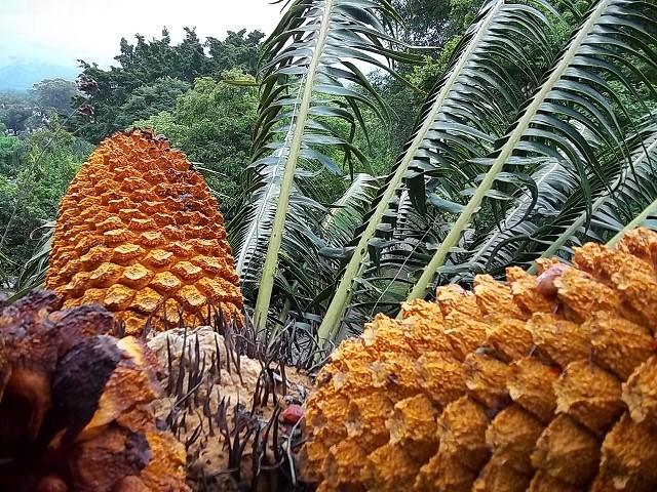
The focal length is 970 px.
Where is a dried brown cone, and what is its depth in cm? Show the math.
Pixel: (143, 239)
Opposite edges: (89, 157), (202, 323)
Size in the image = √((202 − 89)² + (323 − 157)²) = 201 px
Actual size ≈ 32.0 cm
Distance from the camera = focal length × actual size ÷ size in the image = 970 × 32.0 ÷ 201 = 154.4 cm
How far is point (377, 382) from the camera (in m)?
1.380
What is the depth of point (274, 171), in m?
1.752
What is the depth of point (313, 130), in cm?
173.5
